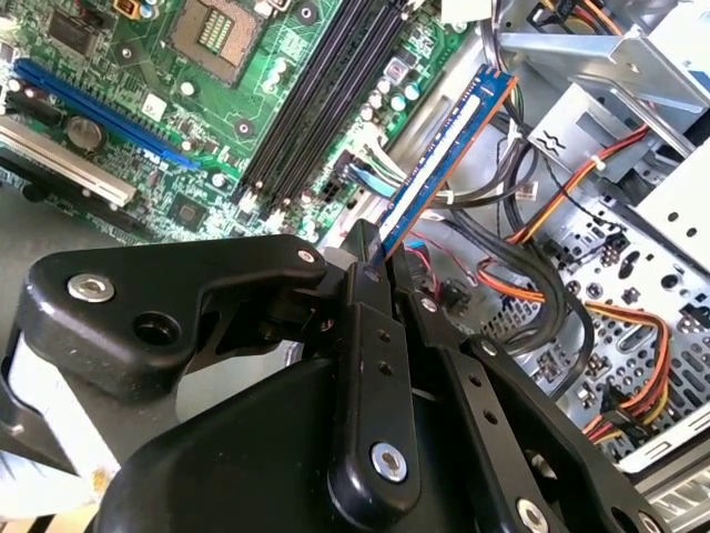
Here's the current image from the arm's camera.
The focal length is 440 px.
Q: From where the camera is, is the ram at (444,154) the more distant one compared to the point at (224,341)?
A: Yep.
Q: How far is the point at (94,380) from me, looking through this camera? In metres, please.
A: About 0.066 m.
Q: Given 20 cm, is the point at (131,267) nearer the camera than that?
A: Yep.
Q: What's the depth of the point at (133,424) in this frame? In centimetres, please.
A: About 6.5 cm.
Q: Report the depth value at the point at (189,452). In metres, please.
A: About 0.057 m.
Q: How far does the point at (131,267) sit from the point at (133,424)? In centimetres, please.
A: About 2.8 cm.
